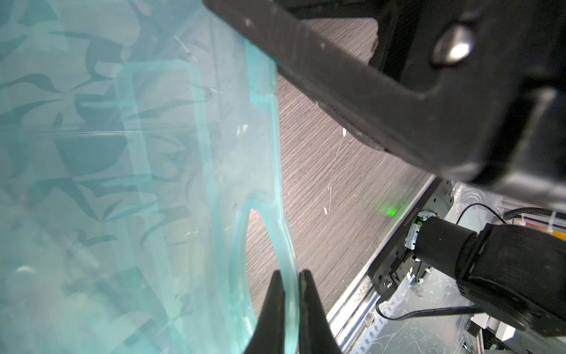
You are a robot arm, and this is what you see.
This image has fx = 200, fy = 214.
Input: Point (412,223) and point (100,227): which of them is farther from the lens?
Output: point (412,223)
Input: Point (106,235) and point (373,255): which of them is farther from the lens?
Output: point (373,255)
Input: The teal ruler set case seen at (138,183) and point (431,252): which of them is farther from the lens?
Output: point (431,252)
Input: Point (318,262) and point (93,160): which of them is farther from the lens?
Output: point (318,262)
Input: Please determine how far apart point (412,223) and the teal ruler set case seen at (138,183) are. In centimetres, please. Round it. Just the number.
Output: 32
